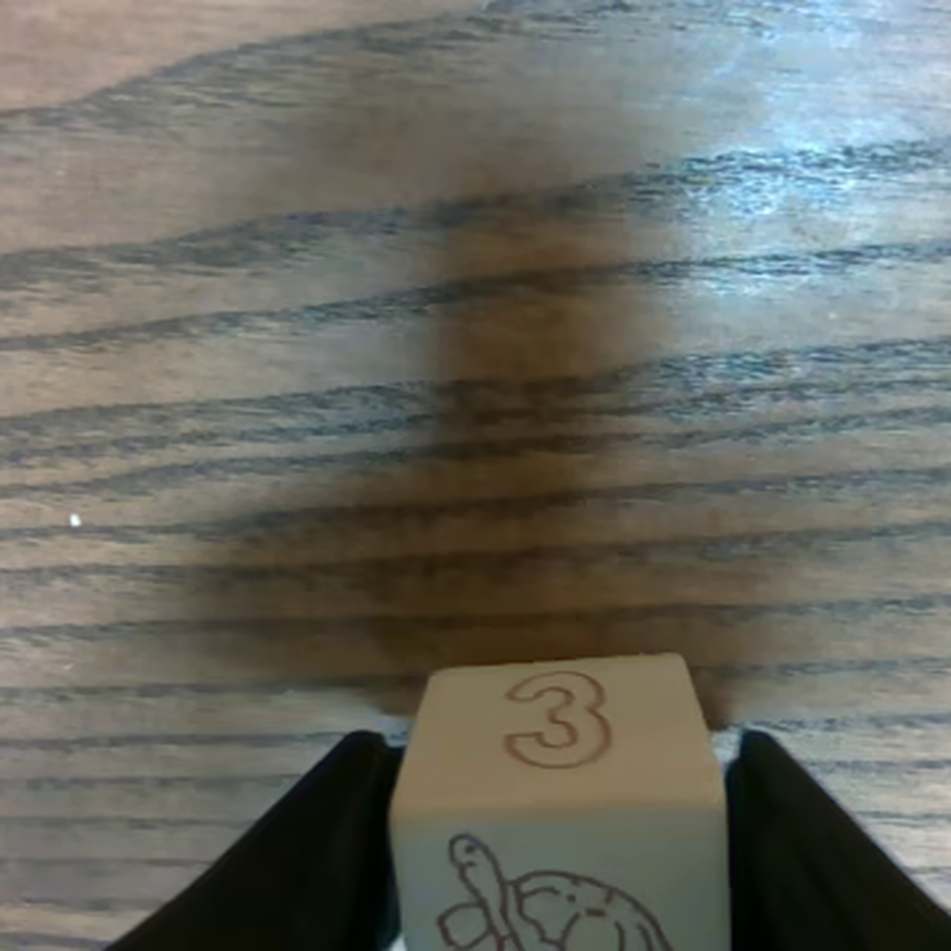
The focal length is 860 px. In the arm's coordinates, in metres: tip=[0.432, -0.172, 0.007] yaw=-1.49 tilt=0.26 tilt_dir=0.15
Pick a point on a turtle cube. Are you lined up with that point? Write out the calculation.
Turtle cube: at (561, 804)
Where the gripper would land: (528, 780)
Error right in the picture ≈ 0.004 m
Error up in the picture ≈ 0.009 m (measured parallel to the ground, though from here the point appears below the landing spot)
Picture right, in the arm's axes = (cos(yaw), sin(yaw)) = (cos(-1.49), sin(-1.49)) = (0.081, -0.997)
Picture up, in the arm's axes = (-sin(yaw), cos(yaw)) = (0.997, 0.081)
Move = error right * picture right + error up * picture up = 0.004 * (0.081, -0.997) + 0.009 * (0.997, 0.081) = (0.009, -0.003) m
New position = tip + move = (0.432, -0.172) + (0.009, -0.003) = (0.441, -0.175) m
Length of the move = sqrt(0.009^2 + (-0.003)^2) = 0.009 m
Lined up (within 0.02 m)? 0.009 < 0.02, so yes
